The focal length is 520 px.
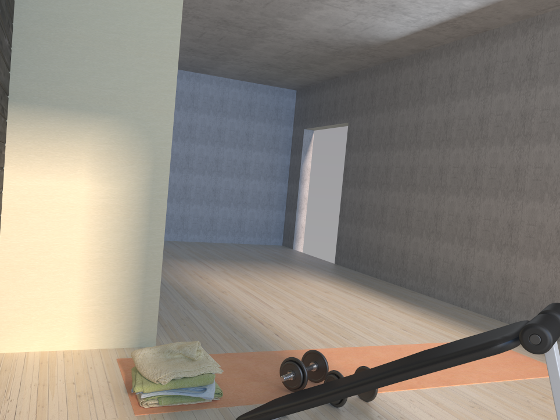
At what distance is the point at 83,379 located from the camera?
2557 mm

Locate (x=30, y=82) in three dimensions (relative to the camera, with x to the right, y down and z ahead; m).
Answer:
(-1.34, -0.68, 2.77)

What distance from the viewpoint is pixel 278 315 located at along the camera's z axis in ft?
13.7

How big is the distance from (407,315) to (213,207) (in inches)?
188

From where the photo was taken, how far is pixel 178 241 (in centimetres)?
847

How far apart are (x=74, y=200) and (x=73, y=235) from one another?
7.9 inches

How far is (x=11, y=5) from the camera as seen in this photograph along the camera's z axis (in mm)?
2553

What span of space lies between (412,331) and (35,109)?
10.2ft

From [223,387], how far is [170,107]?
5.32 feet

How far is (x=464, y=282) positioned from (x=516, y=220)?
0.86m

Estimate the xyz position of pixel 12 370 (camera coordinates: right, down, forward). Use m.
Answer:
(-1.35, 0.81, 2.58)

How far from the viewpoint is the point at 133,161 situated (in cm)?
301

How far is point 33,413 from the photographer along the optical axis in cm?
216

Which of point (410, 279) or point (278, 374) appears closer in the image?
point (278, 374)

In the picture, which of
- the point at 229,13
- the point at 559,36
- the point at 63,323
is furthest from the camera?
the point at 229,13

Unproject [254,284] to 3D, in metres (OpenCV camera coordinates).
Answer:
(-0.27, 0.78, 5.38)

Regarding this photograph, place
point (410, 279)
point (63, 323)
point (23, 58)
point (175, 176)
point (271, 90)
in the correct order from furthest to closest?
1. point (271, 90)
2. point (175, 176)
3. point (410, 279)
4. point (63, 323)
5. point (23, 58)

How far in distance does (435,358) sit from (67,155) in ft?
7.35

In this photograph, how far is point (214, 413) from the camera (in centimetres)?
232

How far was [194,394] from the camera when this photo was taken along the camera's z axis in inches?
92.1

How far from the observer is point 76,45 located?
285 cm

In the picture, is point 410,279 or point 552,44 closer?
point 552,44

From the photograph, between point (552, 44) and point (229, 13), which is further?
point (229, 13)
